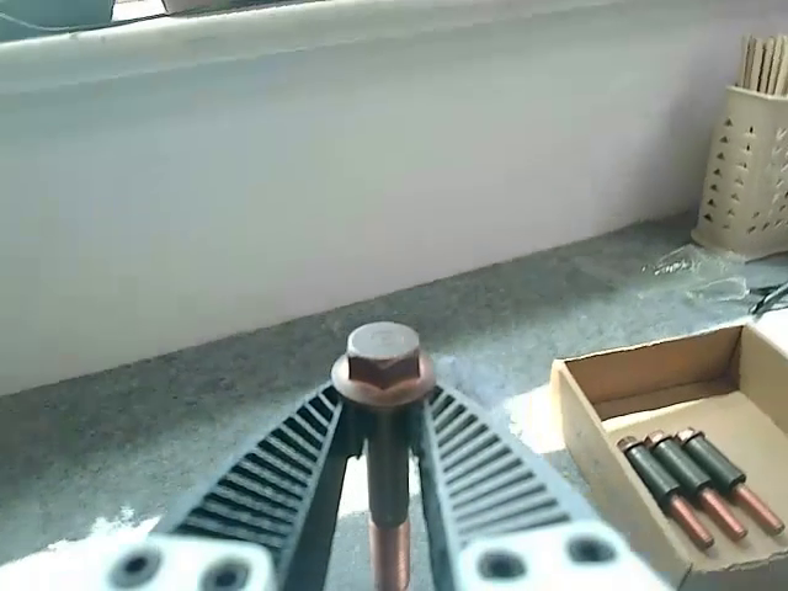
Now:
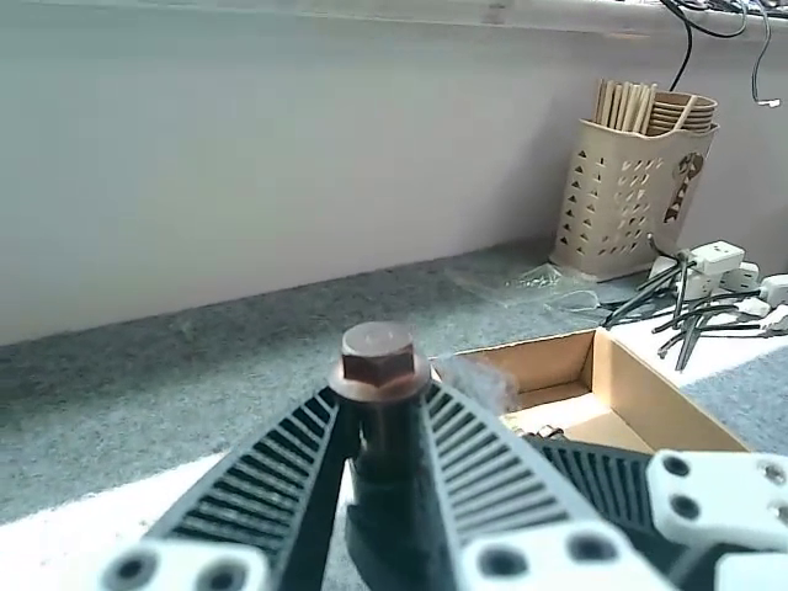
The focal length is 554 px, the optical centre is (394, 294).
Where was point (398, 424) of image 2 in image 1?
on the gripper
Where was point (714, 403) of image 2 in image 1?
out of view
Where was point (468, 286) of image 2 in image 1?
[601, 273]
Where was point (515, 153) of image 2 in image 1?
[650, 130]
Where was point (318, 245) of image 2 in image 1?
[448, 241]
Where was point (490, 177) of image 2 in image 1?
[623, 158]
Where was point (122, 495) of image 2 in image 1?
hidden
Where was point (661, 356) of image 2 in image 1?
out of view
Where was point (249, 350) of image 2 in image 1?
hidden
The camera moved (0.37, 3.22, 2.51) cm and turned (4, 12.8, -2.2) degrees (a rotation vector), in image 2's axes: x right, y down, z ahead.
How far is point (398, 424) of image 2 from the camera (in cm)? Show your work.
Match in image 1: it moves with the camera, so can't triangulate
Estimated depth ≈ 11.6 cm
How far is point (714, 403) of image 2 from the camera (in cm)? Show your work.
Match in image 1: out of view, so can't triangulate
Estimated depth ≈ 41.6 cm
